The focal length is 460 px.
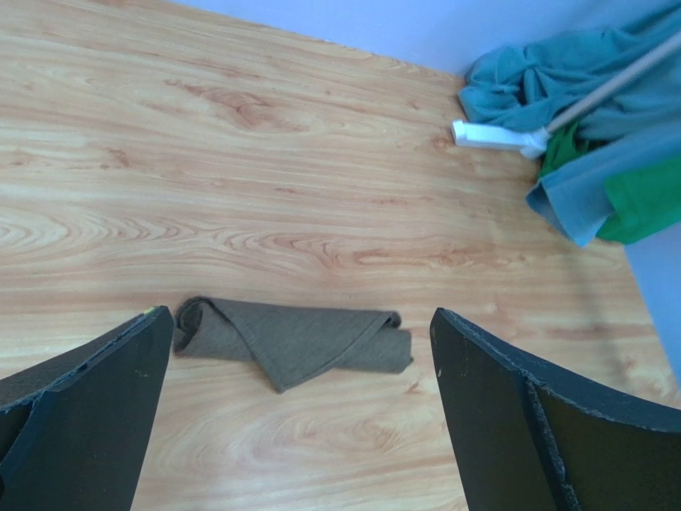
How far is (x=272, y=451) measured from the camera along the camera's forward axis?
423 millimetres

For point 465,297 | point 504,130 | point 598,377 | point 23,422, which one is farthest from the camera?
point 504,130

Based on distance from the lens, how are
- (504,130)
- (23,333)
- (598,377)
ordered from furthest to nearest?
(504,130)
(598,377)
(23,333)

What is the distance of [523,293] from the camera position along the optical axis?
26.33 inches

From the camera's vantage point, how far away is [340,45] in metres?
0.692

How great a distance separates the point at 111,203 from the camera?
436 mm

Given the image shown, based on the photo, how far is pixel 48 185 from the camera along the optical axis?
41.4cm

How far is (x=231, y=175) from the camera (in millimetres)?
514

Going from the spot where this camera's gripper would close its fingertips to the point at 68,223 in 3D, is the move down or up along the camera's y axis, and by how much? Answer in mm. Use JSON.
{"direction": "up", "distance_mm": 50}

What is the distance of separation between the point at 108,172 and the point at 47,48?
0.158 m

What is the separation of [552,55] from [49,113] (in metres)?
0.731

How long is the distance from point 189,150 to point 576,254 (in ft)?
2.021

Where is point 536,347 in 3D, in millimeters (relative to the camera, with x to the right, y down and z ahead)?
(263, 124, 641)

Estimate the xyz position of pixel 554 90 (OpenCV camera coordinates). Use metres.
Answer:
(0.339, -0.263, 0.762)

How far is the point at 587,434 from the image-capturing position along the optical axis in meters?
0.070

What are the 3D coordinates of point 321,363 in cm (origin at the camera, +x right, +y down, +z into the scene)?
(-2.0, 10.9, 46.2)

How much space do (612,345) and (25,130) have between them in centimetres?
81.4

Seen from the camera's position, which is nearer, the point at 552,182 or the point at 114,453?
the point at 114,453

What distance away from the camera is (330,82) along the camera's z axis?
65.0cm

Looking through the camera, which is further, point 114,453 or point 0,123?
point 0,123

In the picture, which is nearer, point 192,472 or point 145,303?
point 192,472

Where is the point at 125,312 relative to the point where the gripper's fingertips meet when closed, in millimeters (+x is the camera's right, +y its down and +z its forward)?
(-184, 32, 257)

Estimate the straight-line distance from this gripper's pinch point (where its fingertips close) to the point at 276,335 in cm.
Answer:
31.3

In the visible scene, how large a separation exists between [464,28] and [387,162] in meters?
0.258

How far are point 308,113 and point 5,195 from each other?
364 millimetres

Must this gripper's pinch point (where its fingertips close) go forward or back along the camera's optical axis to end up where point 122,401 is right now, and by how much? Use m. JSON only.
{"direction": "back", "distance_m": 0.045}

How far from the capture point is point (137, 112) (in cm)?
48.7
